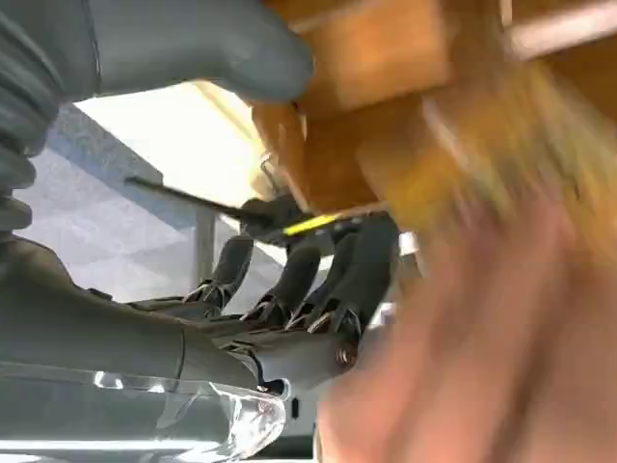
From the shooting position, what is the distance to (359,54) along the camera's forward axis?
0.669ft

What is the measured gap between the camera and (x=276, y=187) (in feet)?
1.425

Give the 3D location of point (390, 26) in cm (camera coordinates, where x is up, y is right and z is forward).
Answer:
(9.5, 3.8, 19.2)

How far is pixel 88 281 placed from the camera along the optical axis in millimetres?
2748

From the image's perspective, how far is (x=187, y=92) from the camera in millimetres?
324

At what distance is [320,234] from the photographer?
411mm

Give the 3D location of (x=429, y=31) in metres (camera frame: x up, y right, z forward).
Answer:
(0.094, 0.057, 0.194)

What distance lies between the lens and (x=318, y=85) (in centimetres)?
22.0

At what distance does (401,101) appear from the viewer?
0.730ft

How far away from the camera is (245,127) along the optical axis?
37.0 cm

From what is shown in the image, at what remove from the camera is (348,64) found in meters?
0.209
